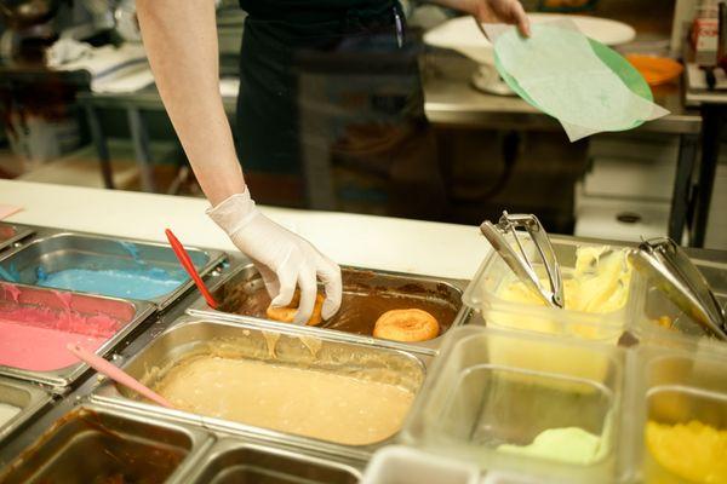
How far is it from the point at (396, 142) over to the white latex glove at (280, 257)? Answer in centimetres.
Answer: 72 cm
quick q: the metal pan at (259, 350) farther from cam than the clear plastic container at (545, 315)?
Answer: Yes.
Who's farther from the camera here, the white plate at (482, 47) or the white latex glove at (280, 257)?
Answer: The white plate is farther.
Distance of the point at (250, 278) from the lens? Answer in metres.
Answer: The camera is 1.17 m from the point at (250, 278).
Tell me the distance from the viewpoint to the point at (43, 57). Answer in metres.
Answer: 2.15 m from the camera.
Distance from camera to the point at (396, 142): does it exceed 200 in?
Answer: No.
